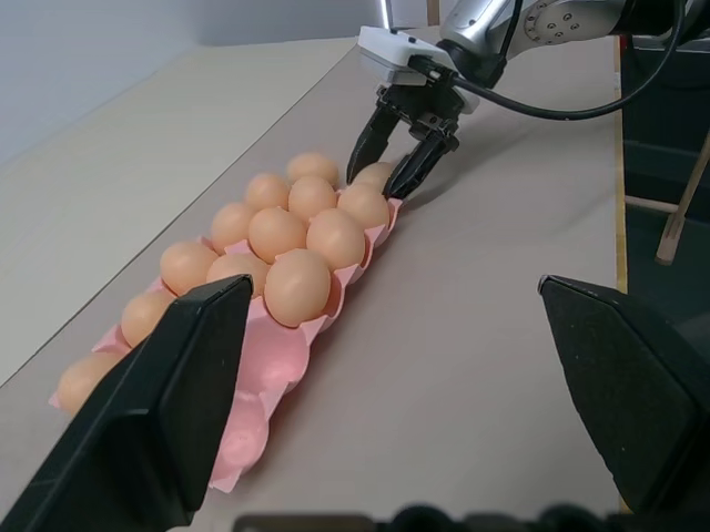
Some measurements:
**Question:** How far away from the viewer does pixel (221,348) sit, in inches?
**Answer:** 3.2

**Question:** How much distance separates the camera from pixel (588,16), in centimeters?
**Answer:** 31.0

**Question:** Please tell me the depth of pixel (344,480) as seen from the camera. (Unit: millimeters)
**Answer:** 209

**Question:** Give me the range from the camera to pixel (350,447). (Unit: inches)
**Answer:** 8.7

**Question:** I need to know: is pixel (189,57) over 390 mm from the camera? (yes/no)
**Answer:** yes

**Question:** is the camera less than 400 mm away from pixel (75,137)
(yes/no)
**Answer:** no

